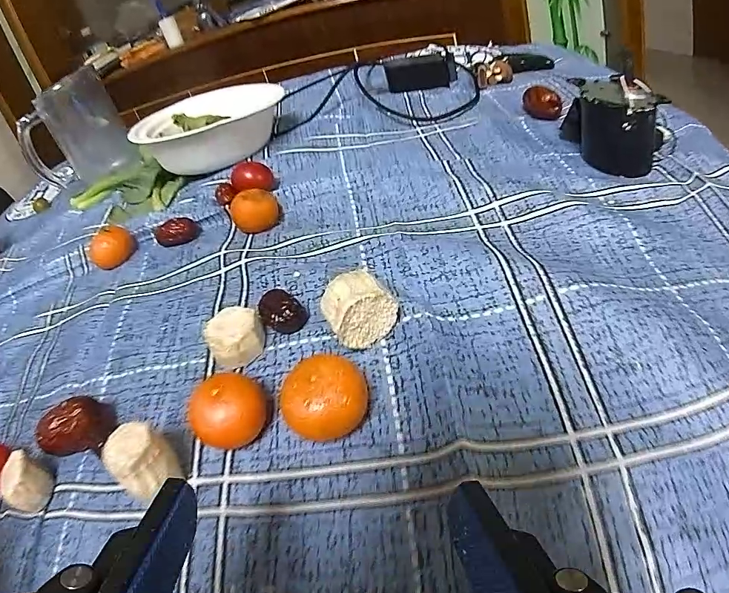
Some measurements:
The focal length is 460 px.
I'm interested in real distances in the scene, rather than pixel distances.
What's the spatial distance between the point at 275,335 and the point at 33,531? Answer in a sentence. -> That's roughly 0.163 m.
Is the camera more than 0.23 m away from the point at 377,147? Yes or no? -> yes
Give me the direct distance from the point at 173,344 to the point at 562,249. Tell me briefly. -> About 0.218 m apart.
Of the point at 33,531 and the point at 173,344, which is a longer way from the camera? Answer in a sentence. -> I'd go with the point at 173,344.
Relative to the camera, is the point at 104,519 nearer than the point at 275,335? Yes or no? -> yes
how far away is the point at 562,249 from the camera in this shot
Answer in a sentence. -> The depth is 0.230 m.
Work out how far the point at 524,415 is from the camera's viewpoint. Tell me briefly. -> Looks like 0.164 m.
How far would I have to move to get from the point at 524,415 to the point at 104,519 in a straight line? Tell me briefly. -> About 0.185 m.
